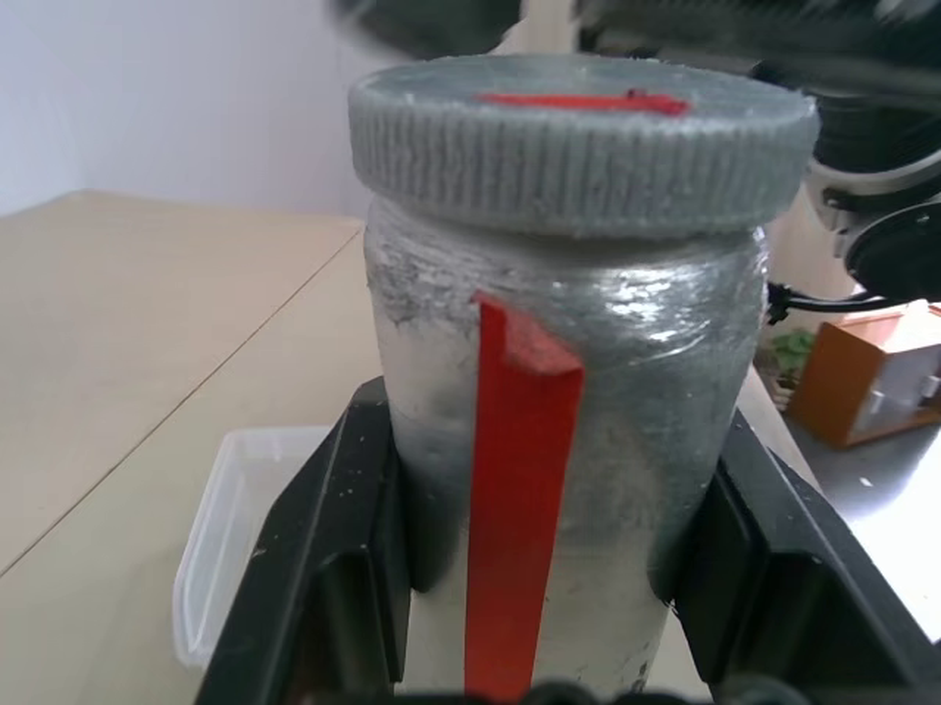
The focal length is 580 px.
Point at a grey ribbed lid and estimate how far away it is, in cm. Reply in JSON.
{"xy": [581, 141], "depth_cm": 4.9}
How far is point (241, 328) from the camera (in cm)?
46.0
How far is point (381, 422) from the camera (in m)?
0.07
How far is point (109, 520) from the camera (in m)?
0.28
